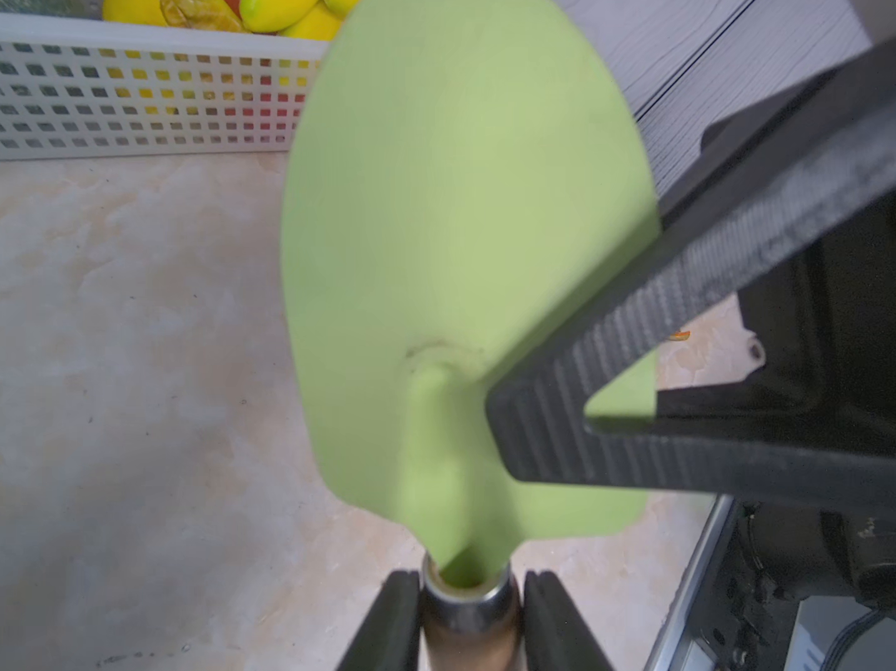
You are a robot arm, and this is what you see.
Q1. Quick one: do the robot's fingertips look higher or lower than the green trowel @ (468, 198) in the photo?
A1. Lower.

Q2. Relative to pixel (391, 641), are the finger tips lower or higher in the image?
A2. Higher.

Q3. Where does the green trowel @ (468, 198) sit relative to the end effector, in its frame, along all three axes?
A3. Right by 1 mm, up by 78 mm and back by 1 mm.

